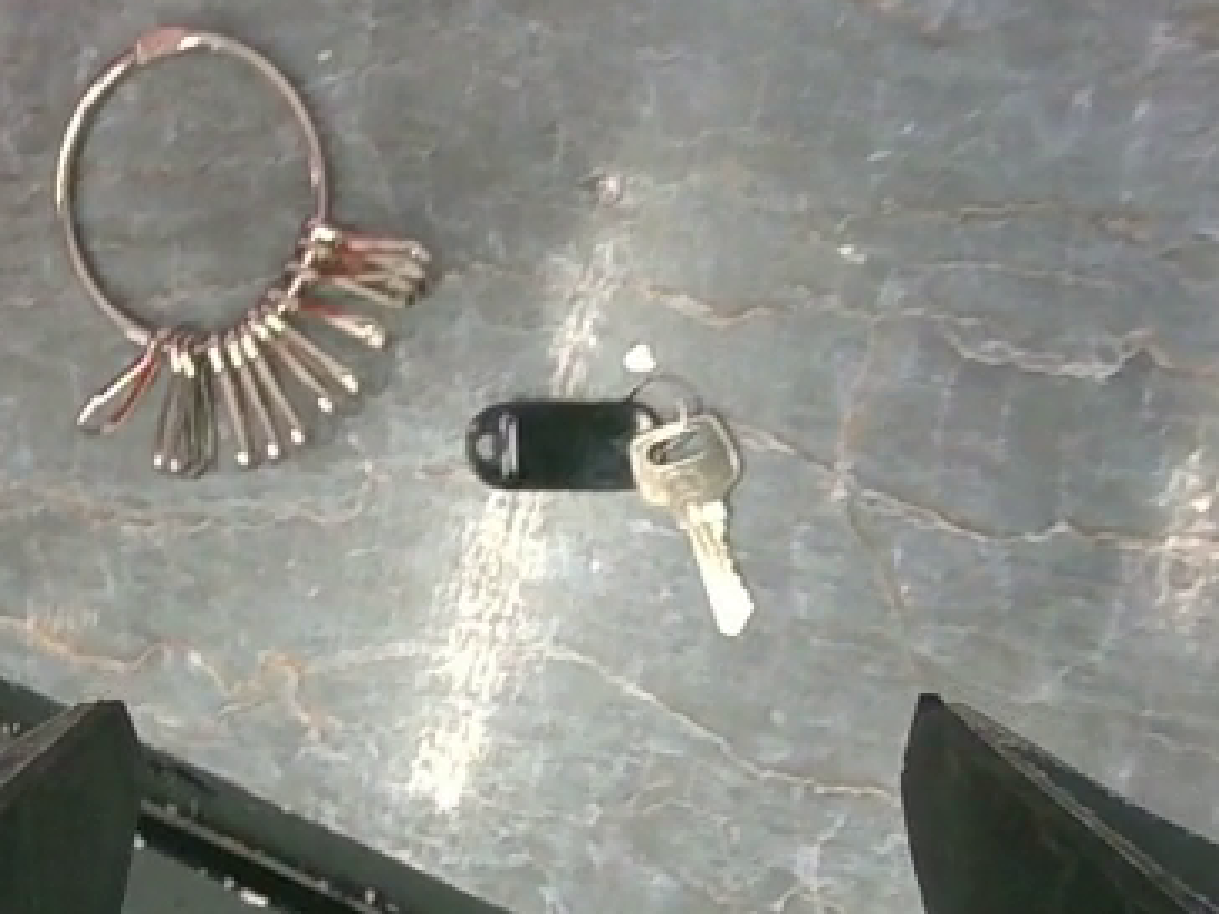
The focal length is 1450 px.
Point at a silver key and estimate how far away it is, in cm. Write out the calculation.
Location: (684, 457)
Endpoints: (664, 421), (753, 598)
Size in the image = sqrt((753 - 664)**2 + (598 - 421)**2) = 198 px
True size ~ 4.7 cm
Distance from the camera = focal length * true size / size in the image = 1450 * 4.7 / 198 = 34.4 cm
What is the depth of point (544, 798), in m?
0.375
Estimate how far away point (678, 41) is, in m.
0.333
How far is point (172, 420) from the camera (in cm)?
39.6
